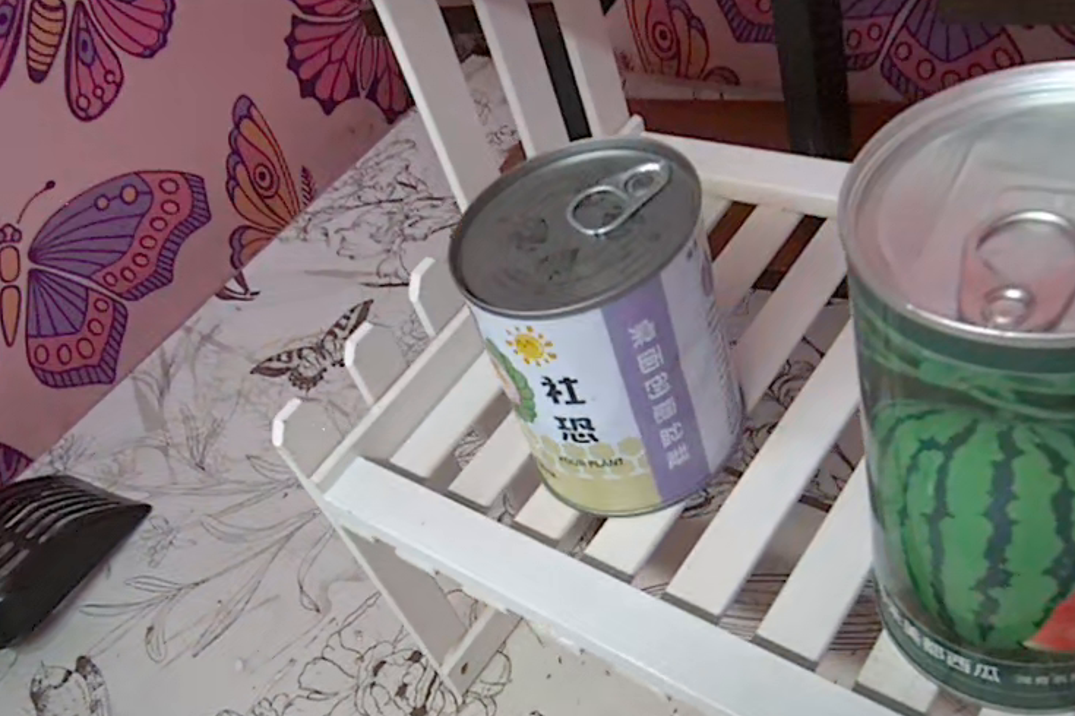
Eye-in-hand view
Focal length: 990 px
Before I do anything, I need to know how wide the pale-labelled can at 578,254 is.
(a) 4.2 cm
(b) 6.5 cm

(b)

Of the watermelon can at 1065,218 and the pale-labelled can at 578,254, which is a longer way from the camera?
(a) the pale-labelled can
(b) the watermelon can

(a)

